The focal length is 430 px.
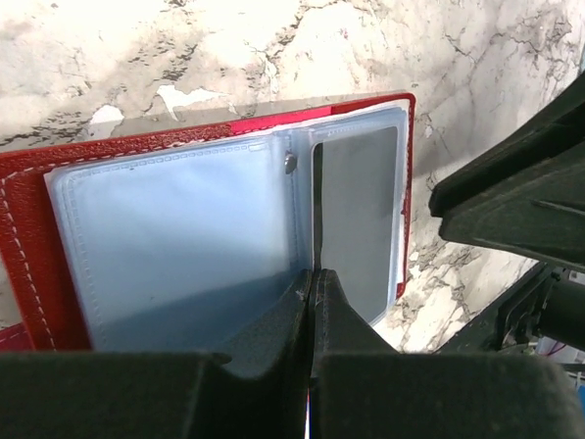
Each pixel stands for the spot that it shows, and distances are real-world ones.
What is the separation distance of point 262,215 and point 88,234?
48mm

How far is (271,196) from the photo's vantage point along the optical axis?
132 millimetres

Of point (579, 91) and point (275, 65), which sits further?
point (579, 91)

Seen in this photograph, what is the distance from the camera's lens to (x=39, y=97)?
0.101m

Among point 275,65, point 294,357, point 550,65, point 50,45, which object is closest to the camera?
point 294,357

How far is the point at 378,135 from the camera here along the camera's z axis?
0.161m

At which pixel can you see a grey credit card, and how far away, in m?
(359, 215), 0.163 m

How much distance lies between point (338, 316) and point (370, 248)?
81 mm

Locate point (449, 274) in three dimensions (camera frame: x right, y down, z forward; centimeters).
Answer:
(10.1, 3.6, 26.4)

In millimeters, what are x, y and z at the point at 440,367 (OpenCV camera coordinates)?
(11, 11, 32)

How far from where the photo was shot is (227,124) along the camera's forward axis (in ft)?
0.412

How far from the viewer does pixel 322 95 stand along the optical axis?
0.156m

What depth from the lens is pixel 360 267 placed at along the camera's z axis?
0.172 meters

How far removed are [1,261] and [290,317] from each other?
6.8 centimetres

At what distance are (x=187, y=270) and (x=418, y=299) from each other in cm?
16.6

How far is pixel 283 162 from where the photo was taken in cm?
13.3

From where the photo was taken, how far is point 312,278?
0.131 m
